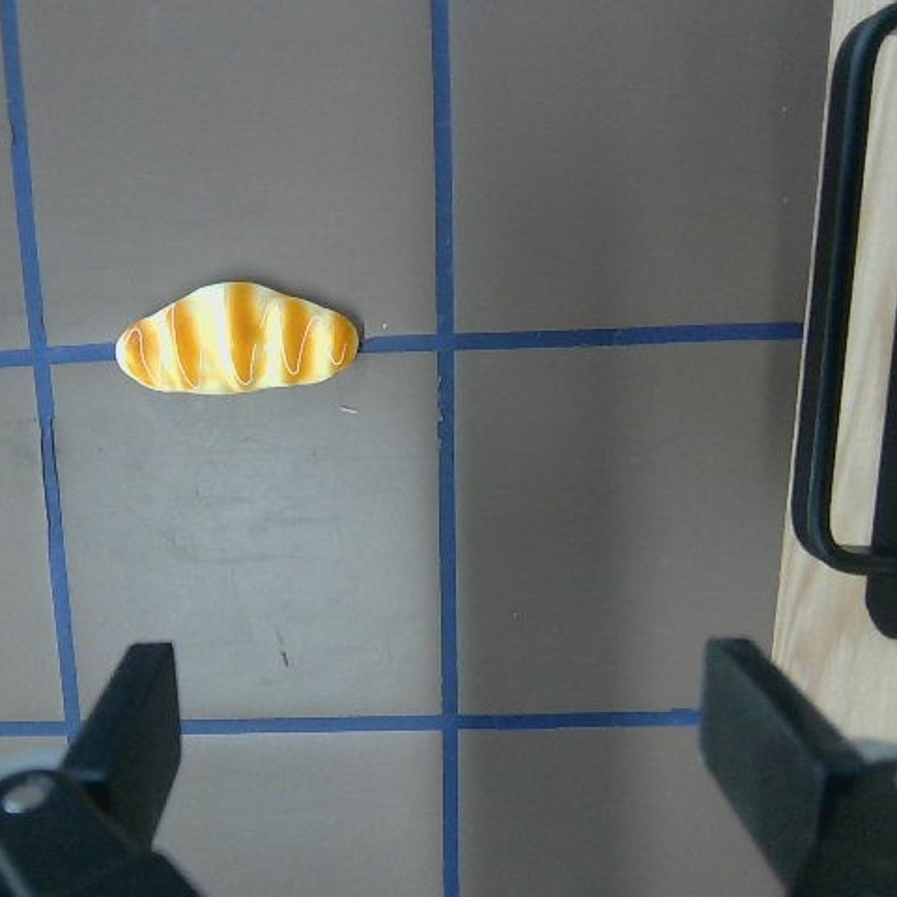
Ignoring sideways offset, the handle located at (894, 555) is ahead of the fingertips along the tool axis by 13 cm.
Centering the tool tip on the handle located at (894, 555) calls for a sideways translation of 16 cm to the right.
